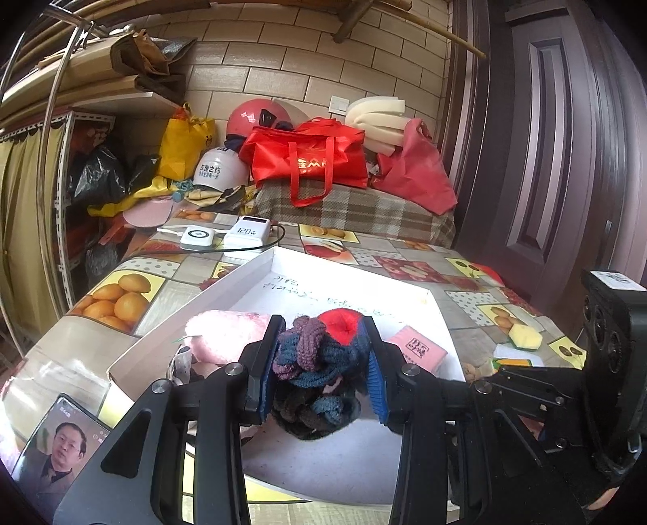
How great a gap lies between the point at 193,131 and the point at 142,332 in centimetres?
78.8

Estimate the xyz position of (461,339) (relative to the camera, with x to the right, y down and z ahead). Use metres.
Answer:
(0.207, 0.110, 0.312)

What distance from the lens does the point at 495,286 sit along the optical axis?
1.775 feet

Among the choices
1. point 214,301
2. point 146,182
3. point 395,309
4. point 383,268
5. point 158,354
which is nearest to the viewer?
point 158,354

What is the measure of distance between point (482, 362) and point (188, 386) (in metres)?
0.337

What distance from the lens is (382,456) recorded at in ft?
0.450

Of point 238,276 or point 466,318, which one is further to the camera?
point 466,318

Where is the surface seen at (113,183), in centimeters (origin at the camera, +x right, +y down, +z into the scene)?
(-71.2, -27.8, 60.7)

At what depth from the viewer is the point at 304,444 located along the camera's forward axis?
0.141m

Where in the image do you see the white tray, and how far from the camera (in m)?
[259, 278], 0.343 m

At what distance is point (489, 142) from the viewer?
0.748m

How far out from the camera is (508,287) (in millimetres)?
780

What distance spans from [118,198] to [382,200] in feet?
3.073

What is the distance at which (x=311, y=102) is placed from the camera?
942 mm

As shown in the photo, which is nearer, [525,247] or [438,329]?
[438,329]

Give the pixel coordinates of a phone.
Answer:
(56, 448)

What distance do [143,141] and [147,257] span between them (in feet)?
2.933

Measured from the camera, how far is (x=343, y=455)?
137 mm

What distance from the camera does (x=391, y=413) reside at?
0.211 ft
